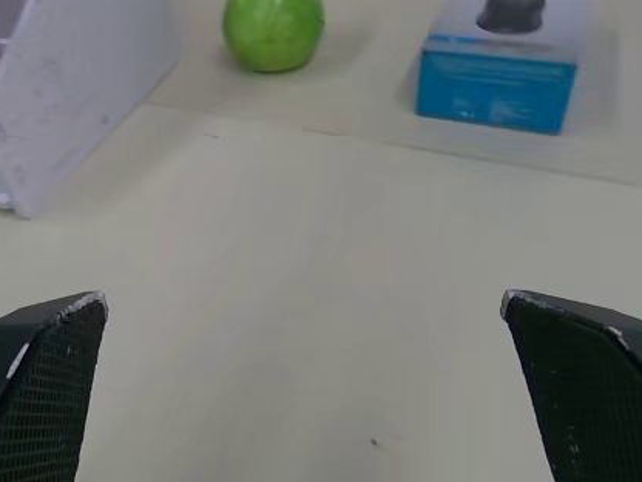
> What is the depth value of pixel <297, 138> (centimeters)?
37.4 cm
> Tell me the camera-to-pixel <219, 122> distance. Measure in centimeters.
39.0 cm
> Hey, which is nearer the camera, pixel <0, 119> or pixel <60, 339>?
pixel <60, 339>
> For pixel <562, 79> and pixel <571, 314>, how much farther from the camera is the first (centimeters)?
24.7 cm
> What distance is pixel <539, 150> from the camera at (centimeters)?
35.4 cm
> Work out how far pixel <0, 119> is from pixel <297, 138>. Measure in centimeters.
16.8 cm
